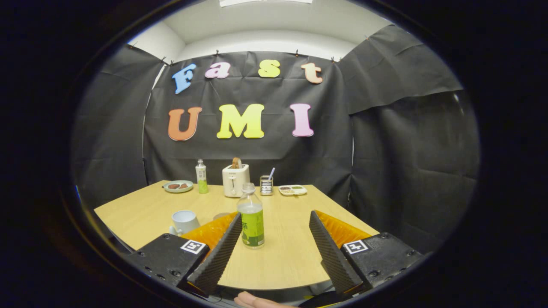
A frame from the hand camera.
Verify: the white cup at (185, 221) has smaller depth from the camera than the white toaster at (235, 180). Yes or no?
Answer: Yes.
Find the distance between the white cup at (185, 221) and the divided dish at (292, 190). (in centimeters)
Answer: Roughly 61.2 centimeters in a straight line.
Tell me the distance from the camera to the divided dish at (292, 190). (in centimeters)
Answer: Somewhere near 77.1 centimeters.
Please verify whether the lens is less than 10 centimeters from the wooden table at (291, 252). Yes or no?
Answer: No.
checking depth order, the small holder at (266, 185) or the spot at pixel (307, 102) nearer the camera?
Answer: It's the small holder at (266, 185).
how far away is the spot at pixel (175, 209) from the camera in this shot
(in centimeters)
Answer: The depth is 42.6 centimeters.
am i right that the spot at pixel (168, 176) is further from camera than the plate at (178, 186)
Yes or no?
Answer: Yes.
Please tell me the depth of the spot at pixel (355, 66) as seen from the camera. (in centimeters)
Answer: 76.7 centimeters.
